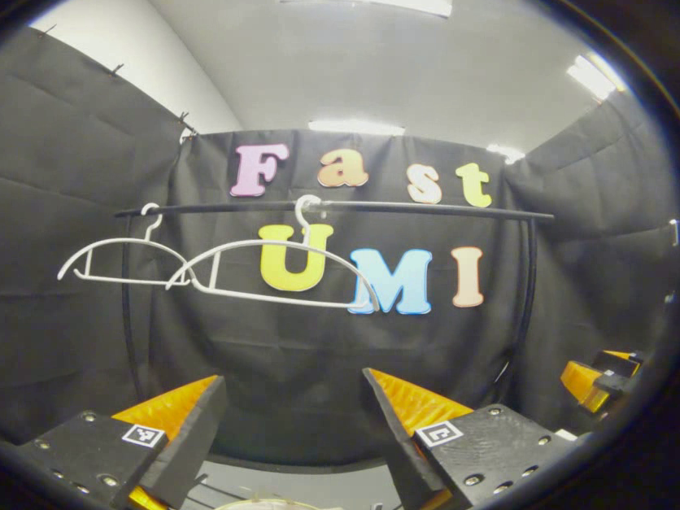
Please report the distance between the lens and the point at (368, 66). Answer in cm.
186.7 cm, roughly.
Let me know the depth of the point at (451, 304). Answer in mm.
Depth: 1098 mm.
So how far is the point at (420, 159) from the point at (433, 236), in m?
Roughly 0.471 m in a straight line.
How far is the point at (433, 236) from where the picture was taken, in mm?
1163 mm, roughly.
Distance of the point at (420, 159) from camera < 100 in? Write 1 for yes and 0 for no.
1
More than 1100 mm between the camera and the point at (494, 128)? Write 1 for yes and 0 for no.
1
